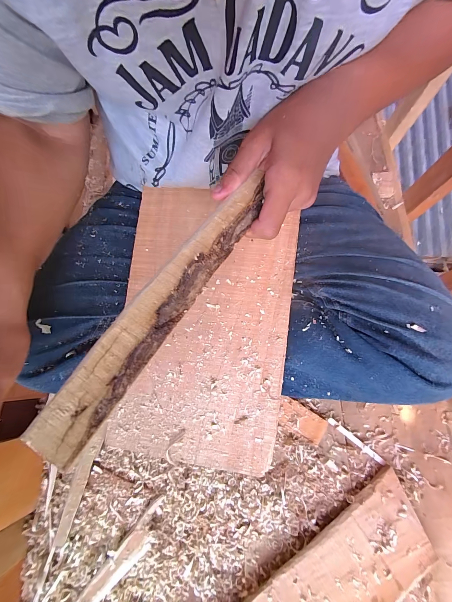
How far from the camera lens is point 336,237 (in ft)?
1.012

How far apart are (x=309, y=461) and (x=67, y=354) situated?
15.84 inches

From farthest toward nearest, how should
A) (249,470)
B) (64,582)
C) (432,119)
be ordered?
1. (432,119)
2. (64,582)
3. (249,470)

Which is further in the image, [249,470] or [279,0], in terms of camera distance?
[249,470]

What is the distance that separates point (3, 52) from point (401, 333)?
0.400m

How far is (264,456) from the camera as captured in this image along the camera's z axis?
0.908ft

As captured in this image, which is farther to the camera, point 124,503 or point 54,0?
point 124,503

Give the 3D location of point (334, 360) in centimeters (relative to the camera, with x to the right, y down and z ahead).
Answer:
(11.5, 6.3, 27.2)

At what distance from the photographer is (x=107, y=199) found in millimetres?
393

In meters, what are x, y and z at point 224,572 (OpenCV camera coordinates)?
(-0.002, 0.409, 0.389)

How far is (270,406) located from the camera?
280 mm

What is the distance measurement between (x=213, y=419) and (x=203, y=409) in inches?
0.60

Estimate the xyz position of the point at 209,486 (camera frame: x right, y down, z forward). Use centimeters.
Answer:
(-2.7, 30.3, 42.1)

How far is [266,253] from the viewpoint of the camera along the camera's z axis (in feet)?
0.986

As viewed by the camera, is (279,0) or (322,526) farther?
(322,526)

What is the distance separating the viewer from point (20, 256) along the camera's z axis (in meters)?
0.237

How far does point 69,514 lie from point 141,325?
433 mm

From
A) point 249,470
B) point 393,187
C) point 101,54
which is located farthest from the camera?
point 393,187

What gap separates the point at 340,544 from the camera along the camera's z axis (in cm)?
37.4

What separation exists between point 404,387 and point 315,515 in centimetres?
30.3

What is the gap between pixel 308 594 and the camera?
35.6cm

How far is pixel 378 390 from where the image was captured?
0.855 feet

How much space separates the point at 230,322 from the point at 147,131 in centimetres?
23.1
